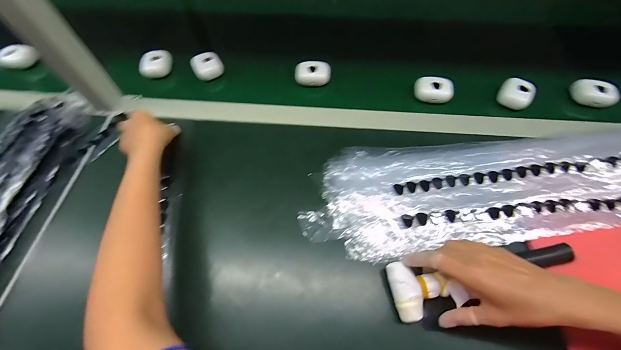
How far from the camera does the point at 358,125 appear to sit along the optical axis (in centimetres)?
46.6

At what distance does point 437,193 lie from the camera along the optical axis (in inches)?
14.85

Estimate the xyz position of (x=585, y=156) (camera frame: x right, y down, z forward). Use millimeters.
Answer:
(391, -26, 384)

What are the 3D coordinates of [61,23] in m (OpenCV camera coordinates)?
(-0.337, -0.205, 0.365)

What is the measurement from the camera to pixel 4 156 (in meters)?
0.371

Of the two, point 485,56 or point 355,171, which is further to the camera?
point 485,56

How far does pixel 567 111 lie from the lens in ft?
1.606

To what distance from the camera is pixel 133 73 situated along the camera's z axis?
513mm

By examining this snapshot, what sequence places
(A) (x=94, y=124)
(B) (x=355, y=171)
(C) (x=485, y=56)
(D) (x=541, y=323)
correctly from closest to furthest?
(D) (x=541, y=323), (B) (x=355, y=171), (A) (x=94, y=124), (C) (x=485, y=56)

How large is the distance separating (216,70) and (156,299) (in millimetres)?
405

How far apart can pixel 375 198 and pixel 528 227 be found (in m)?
0.196

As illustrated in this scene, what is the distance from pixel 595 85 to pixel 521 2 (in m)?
0.308

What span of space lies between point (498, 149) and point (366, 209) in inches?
8.97

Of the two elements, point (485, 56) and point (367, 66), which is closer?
point (367, 66)

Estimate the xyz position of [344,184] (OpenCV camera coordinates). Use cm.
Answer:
(4.9, 1.4, 38.9)

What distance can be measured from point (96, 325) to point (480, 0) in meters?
0.902

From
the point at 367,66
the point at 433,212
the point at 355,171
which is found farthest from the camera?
the point at 367,66

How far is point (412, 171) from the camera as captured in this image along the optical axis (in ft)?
1.294

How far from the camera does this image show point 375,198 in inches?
14.84

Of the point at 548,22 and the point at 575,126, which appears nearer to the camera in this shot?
the point at 575,126

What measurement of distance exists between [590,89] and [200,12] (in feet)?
2.876

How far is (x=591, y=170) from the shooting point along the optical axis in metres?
0.372

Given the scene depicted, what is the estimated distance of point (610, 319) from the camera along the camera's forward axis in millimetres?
223
